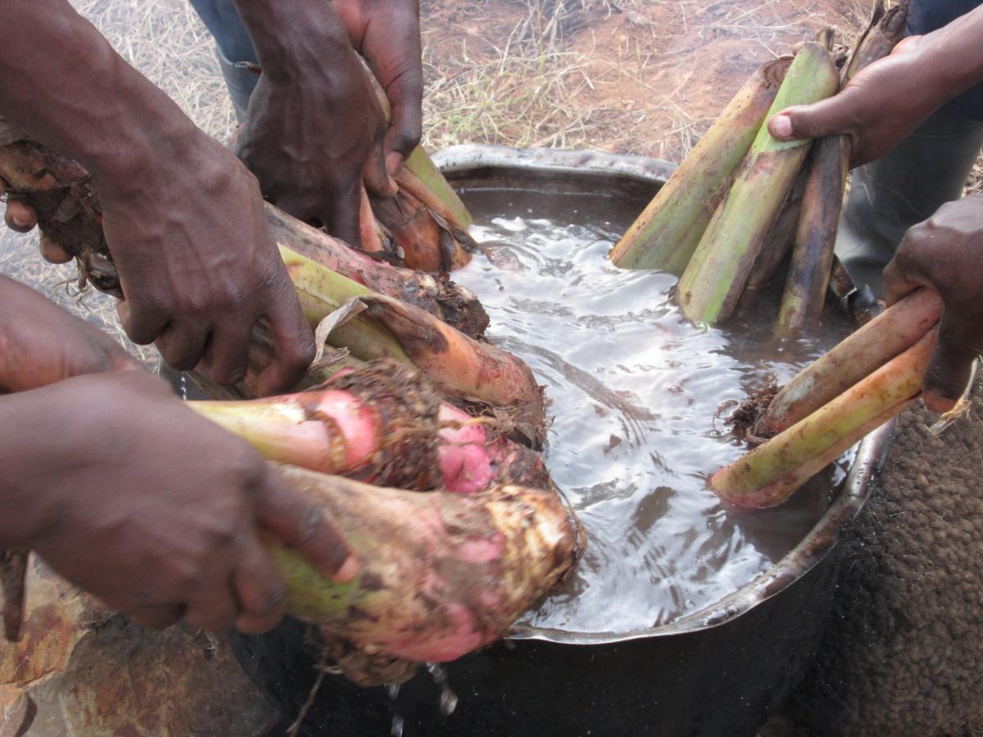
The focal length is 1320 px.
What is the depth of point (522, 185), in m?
1.468
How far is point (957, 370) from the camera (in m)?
0.904
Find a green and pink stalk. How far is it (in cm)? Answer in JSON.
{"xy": [379, 432], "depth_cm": 91.0}
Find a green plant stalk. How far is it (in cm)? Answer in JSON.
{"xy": [431, 564], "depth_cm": 86.3}
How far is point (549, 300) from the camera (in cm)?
137.4
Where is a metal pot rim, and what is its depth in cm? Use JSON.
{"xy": [822, 526], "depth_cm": 97.1}
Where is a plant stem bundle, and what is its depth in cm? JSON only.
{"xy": [752, 198], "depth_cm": 127.1}
